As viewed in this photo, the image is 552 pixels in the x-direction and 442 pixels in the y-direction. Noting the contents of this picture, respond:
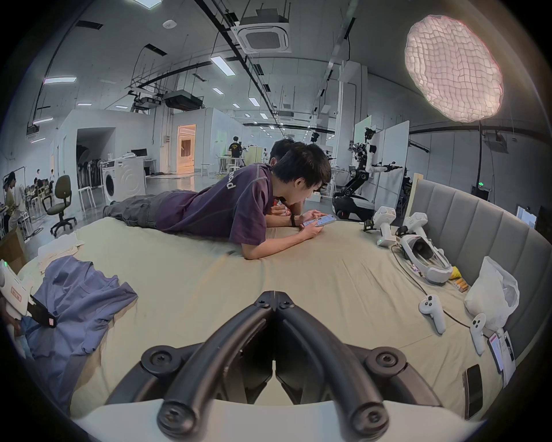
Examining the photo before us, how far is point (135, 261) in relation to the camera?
1.276 feet

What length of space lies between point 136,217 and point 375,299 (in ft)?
3.282

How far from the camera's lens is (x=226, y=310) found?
0.313m

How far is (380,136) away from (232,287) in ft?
12.641

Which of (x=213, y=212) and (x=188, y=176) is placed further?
(x=188, y=176)

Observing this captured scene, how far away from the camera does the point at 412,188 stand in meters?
0.826

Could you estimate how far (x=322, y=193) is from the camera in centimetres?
387.9

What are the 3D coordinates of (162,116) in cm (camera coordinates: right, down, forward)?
(-482.6, -442.7, 485.5)

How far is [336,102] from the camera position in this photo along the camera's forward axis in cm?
520.0

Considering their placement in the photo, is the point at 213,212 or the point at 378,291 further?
the point at 213,212

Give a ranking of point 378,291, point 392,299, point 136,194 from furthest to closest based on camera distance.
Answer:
point 136,194 → point 378,291 → point 392,299

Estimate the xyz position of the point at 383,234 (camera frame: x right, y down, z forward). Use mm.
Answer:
(515, 64, 679)

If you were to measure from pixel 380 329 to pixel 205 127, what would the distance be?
759.2cm

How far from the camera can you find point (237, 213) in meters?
0.509

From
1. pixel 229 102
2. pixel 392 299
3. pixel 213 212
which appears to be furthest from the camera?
pixel 229 102

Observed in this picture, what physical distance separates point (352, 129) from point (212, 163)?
5.611 metres

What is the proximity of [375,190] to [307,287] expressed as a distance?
11.102 ft

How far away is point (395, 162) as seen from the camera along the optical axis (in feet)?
6.551

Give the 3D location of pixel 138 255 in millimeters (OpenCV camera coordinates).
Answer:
(-470, 116, 419)

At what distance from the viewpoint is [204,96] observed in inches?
210.86

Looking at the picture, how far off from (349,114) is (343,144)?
45.56 inches

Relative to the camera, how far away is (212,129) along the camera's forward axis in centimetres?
579.8

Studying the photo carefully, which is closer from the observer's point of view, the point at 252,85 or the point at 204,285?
the point at 204,285
